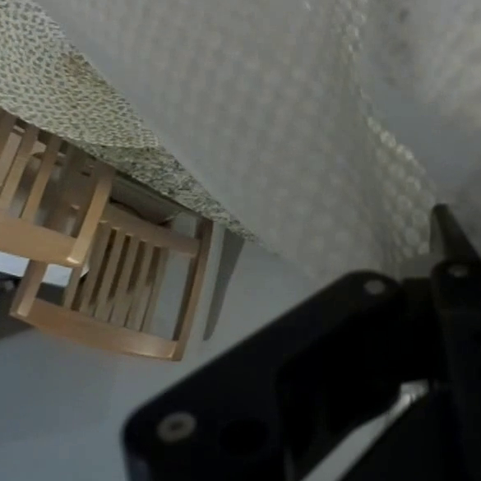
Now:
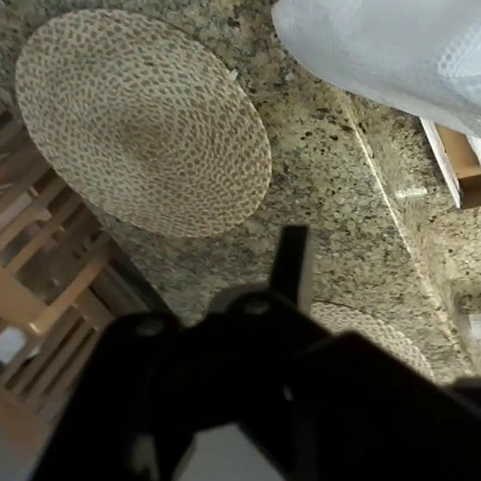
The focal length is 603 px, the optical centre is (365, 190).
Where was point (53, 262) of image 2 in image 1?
[66, 189]
